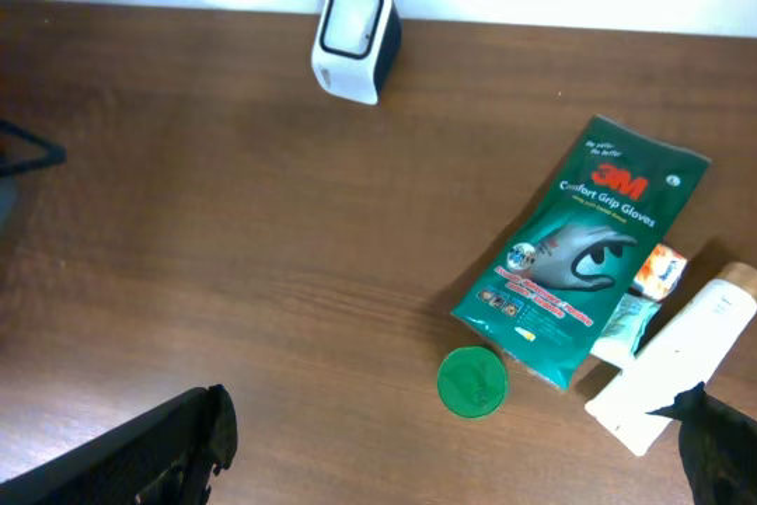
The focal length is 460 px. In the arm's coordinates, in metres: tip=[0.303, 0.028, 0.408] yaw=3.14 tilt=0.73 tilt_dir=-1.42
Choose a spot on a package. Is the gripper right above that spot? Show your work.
Package: pixel (537, 306)
Going straight down, the gripper lands at: (495, 395)
Offset right in the picture ≈ 0.044 m
Offset up in the picture ≈ 0.086 m
Picture right, in the arm's axes = (cos(yaw), sin(yaw)) = (cos(3.14), sin(3.14)) = (-1.000, 0.002)
Picture up, in the arm's axes = (-sin(yaw), cos(yaw)) = (-0.002, -1.000)
Move = offset right × picture right + offset up × picture up = 0.044 × (-1.000, 0.002) + 0.086 × (-0.002, -1.000) = (-0.044, -0.086) m
Goal = tip + move = (0.303, 0.028) + (-0.044, -0.086) = (0.259, -0.058) m
Length of the move = √((-0.044)² + (-0.086)²) = 0.097 m
Lined up (within 0.02 m)? 0.097 ≥ 0.02, so no
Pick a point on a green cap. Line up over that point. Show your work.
Green cap: pixel (471, 378)
Going straight down, the gripper lands at: (495, 395)
Offset right in the picture ≈ -0.021 m
Offset up in the picture ≈ 0.015 m
Picture right, in the arm's axes = (cos(yaw), sin(yaw)) = (cos(3.14), sin(3.14)) = (-1.000, 0.002)
Picture up, in the arm's axes = (-sin(yaw), cos(yaw)) = (-0.002, -1.000)
Move = offset right × picture right + offset up × picture up = -0.021 × (-1.000, 0.002) + 0.015 × (-0.002, -1.000) = (0.021, -0.015) m
Goal = tip + move = (0.303, 0.028) + (0.021, -0.015) = (0.324, 0.013) m
Length of the move = √(0.021² + (-0.015)²) = 0.026 m
Lined up to begin with (within 0.02 m)? 0.026 ≥ 0.02, so no
